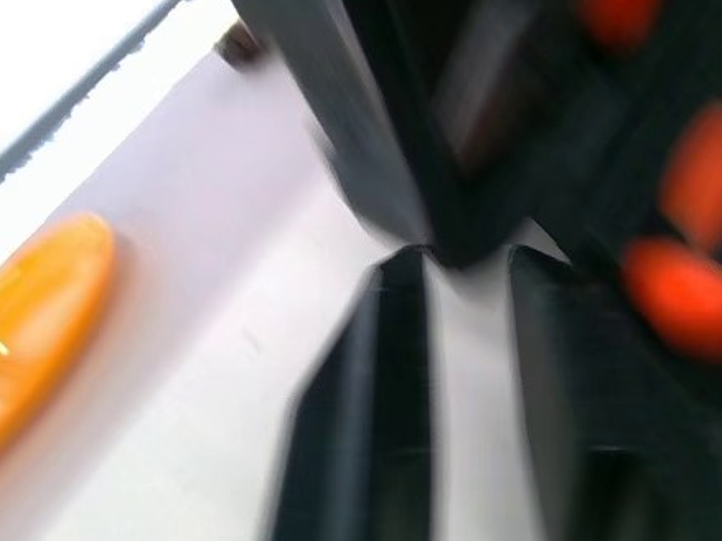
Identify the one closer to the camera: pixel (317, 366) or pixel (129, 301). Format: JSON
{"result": "pixel (317, 366)"}
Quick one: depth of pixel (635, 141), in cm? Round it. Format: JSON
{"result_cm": 12}
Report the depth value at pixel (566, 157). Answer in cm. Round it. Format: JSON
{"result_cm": 12}
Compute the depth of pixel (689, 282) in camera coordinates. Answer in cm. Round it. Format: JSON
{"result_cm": 10}
